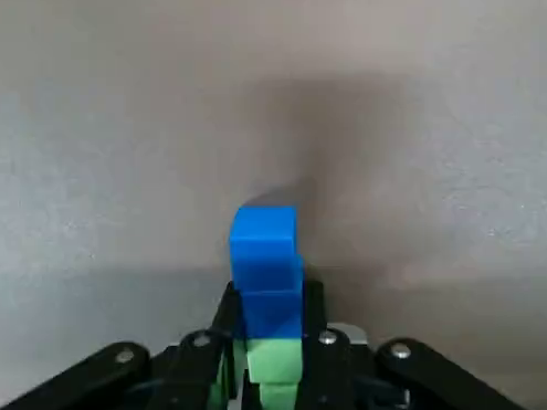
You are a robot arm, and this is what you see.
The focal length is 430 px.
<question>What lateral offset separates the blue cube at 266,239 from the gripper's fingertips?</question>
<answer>left: 0.1 cm</answer>
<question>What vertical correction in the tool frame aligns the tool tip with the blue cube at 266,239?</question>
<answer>up: 3.4 cm</answer>
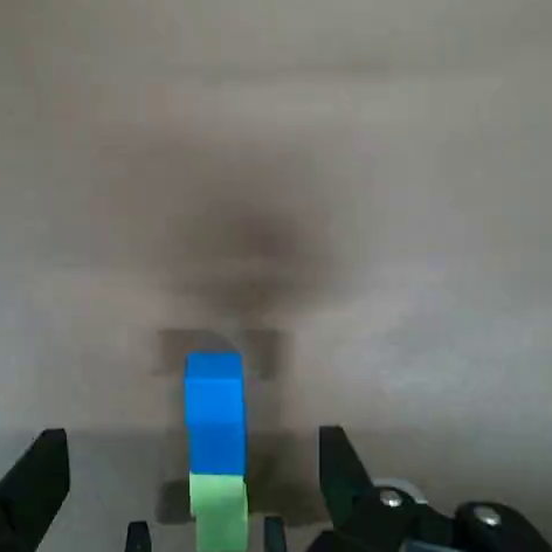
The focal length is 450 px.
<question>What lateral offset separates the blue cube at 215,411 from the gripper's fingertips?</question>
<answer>right: 0.7 cm</answer>
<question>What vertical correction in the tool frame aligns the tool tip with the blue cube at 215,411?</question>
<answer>up: 1.6 cm</answer>
